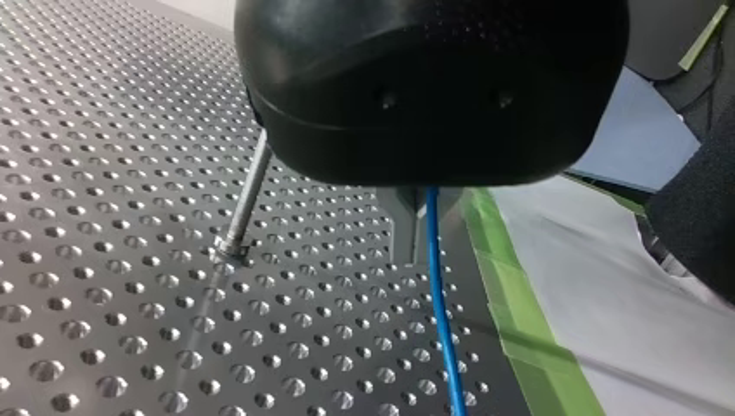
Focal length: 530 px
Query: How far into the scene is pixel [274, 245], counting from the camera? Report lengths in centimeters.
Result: Pixel [274, 245] sits about 28.1cm away.
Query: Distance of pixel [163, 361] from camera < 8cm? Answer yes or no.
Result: No.
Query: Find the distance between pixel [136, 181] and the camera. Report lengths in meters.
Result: Somewhere near 0.281m.
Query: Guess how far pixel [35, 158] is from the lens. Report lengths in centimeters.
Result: Somewhere near 26.2cm.
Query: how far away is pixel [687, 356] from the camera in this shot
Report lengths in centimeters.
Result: About 39.2cm from the camera.
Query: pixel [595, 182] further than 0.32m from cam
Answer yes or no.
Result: Yes.
